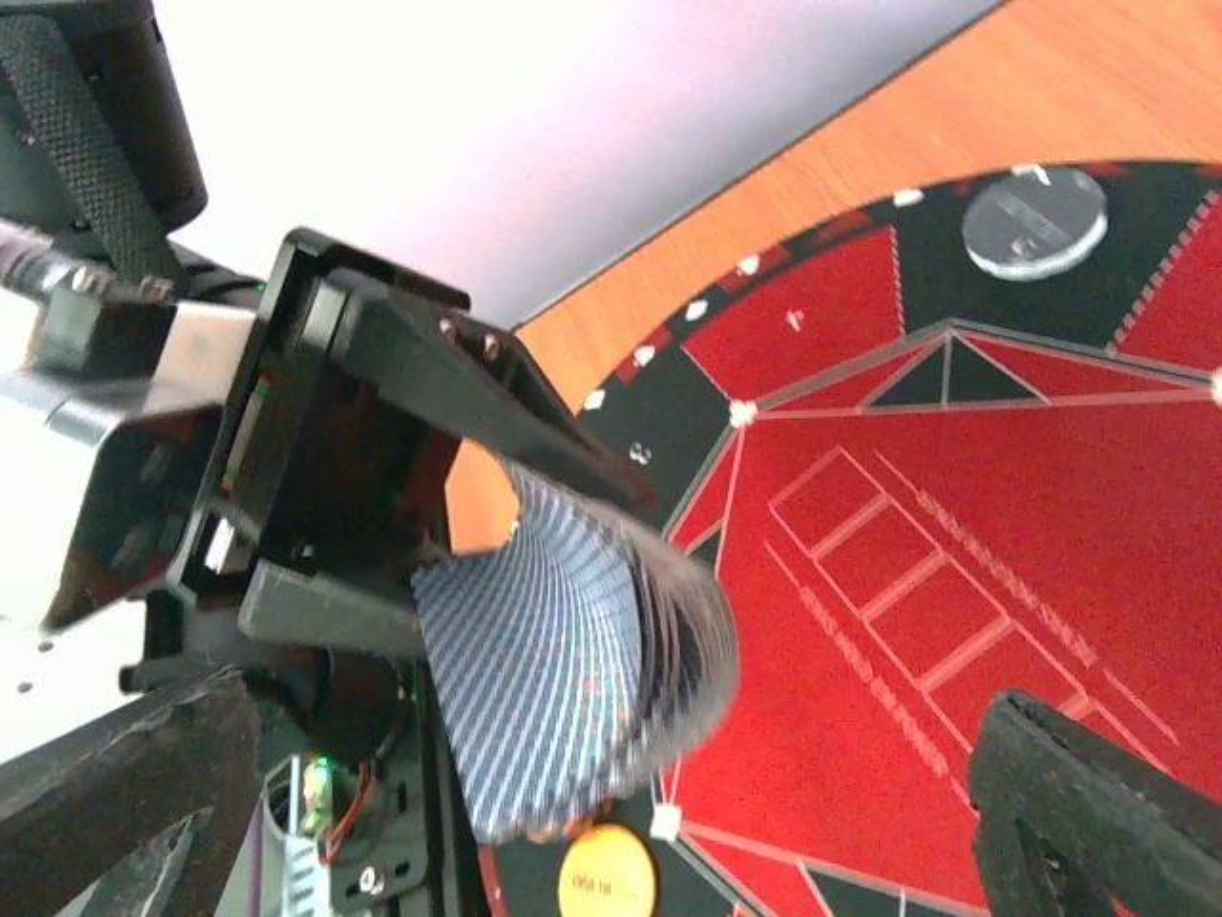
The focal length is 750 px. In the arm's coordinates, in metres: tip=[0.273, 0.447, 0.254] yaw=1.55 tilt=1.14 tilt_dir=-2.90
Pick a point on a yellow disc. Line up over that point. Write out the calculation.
Yellow disc: pixel (608, 879)
Where the gripper would land: (956, 862)
Offset right in the picture ~ -0.145 m
Offset up in the picture ~ 0.000 m
Picture right, in the arm's axes = (cos(yaw), sin(yaw)) = (cos(1.55), sin(1.55)) = (0.021, 1.000)
Picture up, in the arm's axes = (-sin(yaw), cos(yaw)) = (-1.000, 0.021)
Move = offset right * picture right + offset up * picture up = -0.145 * (0.021, 1.000) + 0.000 * (-1.000, 0.021) = (-0.003, -0.145) m
Goal = tip + move = (0.273, 0.447) + (-0.003, -0.145) = (0.270, 0.302) m
Length of the move = sqrt((-0.003)**2 + (-0.145)**2) = 0.145 m
Lined up before the move (within 0.02 m)? 0.145 >= 0.02, so no
